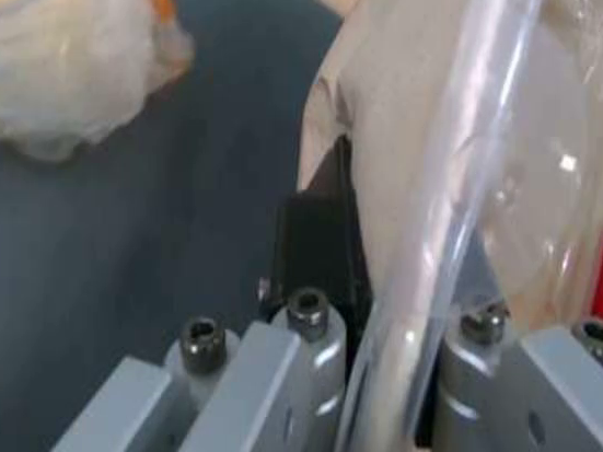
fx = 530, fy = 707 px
The estimated depth of point 87,387 from the camera is 14.9 centimeters.
Point 239,240 lies at a distance from point 288,170 of about 3.9 centimeters.
The distance between the lens and point 282,11 is 26.4 centimeters.
The depth of point 239,240 minus the depth of point 43,195 comes out to 3.1 centimeters.
